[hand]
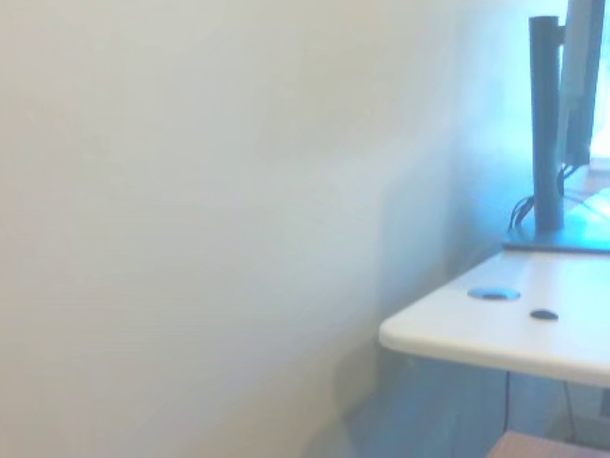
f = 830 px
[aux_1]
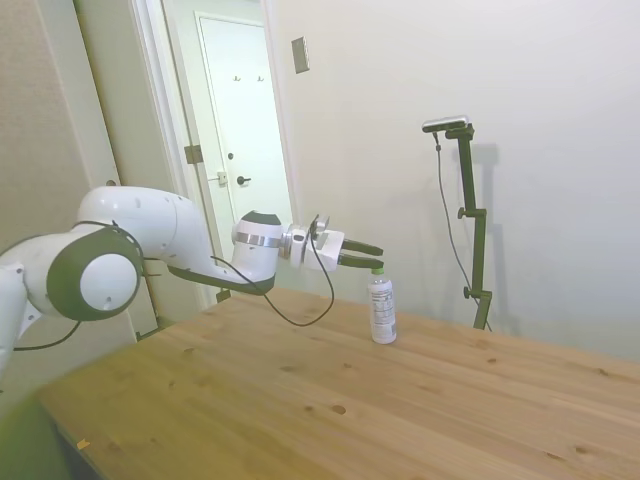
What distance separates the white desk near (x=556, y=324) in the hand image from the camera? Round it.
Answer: Roughly 99 cm
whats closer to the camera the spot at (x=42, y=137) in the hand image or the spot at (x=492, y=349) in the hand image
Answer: The spot at (x=42, y=137) in the hand image
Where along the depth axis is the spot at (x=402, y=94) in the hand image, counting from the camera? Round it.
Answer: Roughly 120 cm
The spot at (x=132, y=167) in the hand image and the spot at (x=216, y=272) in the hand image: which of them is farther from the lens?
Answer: The spot at (x=216, y=272) in the hand image
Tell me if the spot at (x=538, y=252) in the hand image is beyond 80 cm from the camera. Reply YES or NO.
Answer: YES
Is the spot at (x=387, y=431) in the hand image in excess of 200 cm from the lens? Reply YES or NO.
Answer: NO
